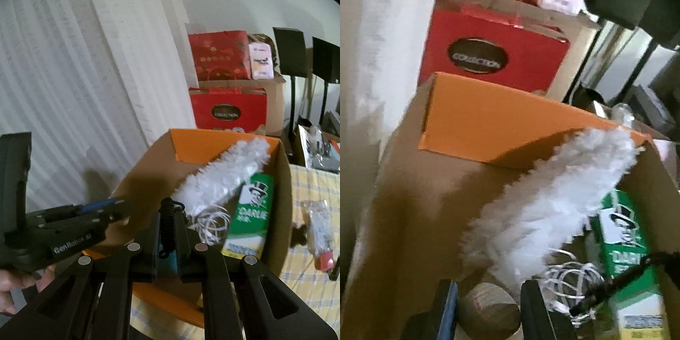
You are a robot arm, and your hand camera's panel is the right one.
**Question:** Where along the depth axis is the round wooden ball at column 490, row 310, counting from the camera, in inches?
**Answer:** Approximately 4.3 in.

**Question:** How wide does the hand have to open to take the round wooden ball at column 490, row 310, in inches?
**Answer:** It's about 0.9 in across.

**Question:** depth of the white feather duster at column 555, row 209
(in inches)
**Answer:** About 8.9 in.

